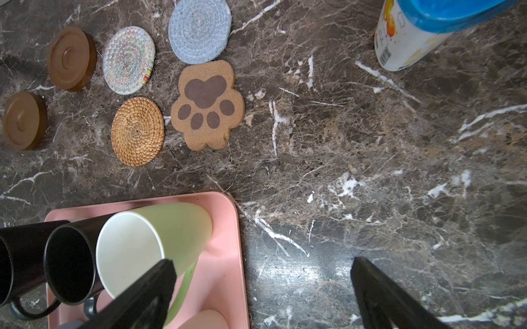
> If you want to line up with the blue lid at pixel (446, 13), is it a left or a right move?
right
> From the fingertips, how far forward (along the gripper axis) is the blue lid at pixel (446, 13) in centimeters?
about 8.7 centimeters
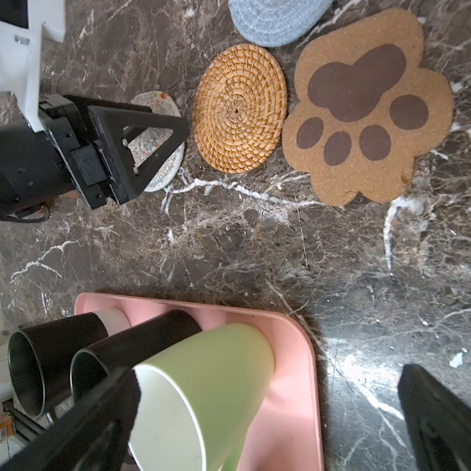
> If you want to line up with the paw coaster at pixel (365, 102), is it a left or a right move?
right
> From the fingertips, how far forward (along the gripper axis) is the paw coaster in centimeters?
about 14.8 centimeters
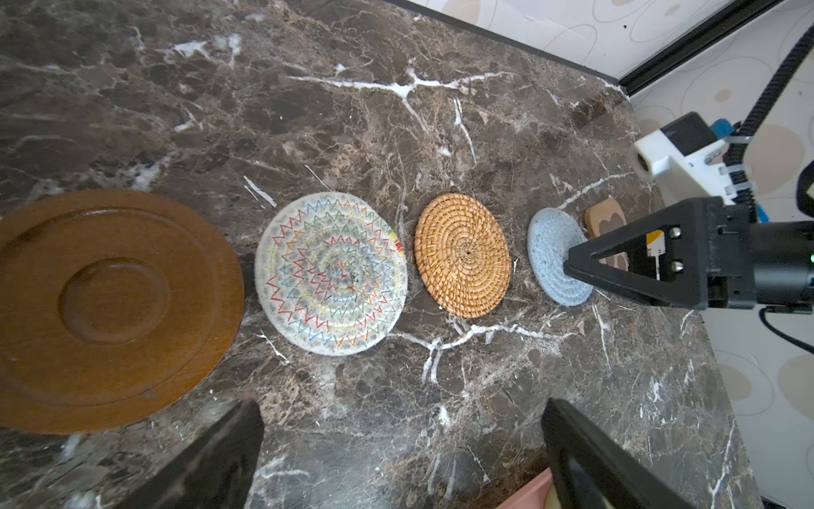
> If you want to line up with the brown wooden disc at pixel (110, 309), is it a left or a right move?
left
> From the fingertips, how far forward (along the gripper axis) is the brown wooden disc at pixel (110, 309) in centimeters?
about 5.5 centimeters
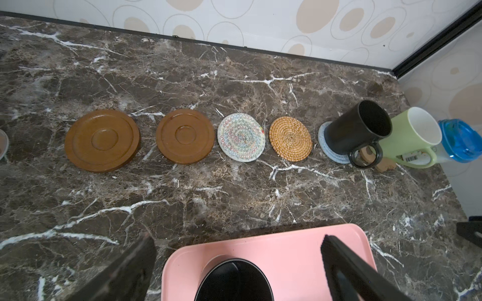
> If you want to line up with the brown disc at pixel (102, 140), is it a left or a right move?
left
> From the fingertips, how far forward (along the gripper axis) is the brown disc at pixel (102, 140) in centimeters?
about 21.1 centimeters
